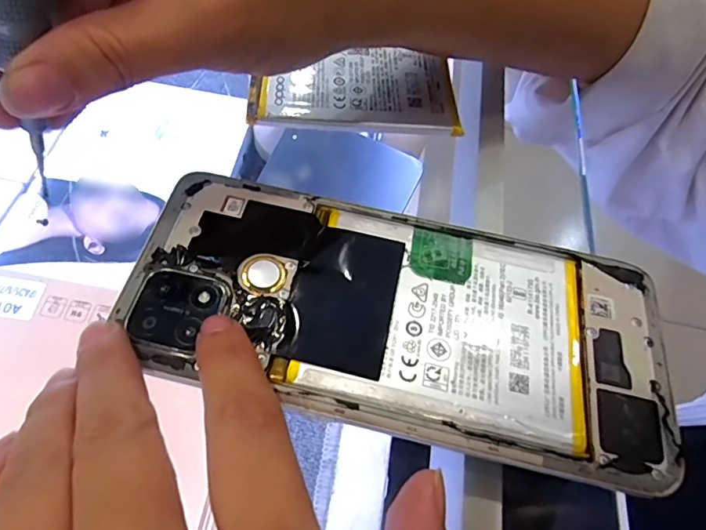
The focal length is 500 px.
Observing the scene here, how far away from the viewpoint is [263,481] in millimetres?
93

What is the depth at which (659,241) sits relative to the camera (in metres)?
0.327

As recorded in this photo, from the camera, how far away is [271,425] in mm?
105

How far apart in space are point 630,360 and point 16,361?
0.362m

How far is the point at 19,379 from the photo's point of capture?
324 mm

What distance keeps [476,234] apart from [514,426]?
6.4 cm

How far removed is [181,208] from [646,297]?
6.08 inches

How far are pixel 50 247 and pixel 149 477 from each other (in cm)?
39.3

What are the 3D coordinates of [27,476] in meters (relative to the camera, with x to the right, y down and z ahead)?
(-0.062, 0.040, 0.091)

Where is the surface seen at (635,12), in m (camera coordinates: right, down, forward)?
(0.111, -0.099, 0.205)

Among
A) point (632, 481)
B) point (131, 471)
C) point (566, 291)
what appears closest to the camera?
point (131, 471)

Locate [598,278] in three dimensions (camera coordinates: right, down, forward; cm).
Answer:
(8.0, 0.5, 17.0)

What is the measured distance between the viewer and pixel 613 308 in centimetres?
16.3

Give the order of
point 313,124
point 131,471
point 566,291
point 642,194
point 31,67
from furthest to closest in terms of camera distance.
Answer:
point 642,194 → point 313,124 → point 566,291 → point 31,67 → point 131,471

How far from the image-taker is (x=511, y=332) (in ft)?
0.508

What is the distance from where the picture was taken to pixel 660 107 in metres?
0.256

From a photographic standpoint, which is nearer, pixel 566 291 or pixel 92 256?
pixel 566 291

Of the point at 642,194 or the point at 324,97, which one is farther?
the point at 642,194

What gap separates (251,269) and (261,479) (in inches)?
2.93

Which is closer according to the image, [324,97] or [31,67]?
[31,67]

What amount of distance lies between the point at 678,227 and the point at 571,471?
243mm

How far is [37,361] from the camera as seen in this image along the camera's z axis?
1.087ft

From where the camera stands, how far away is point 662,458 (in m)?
0.139
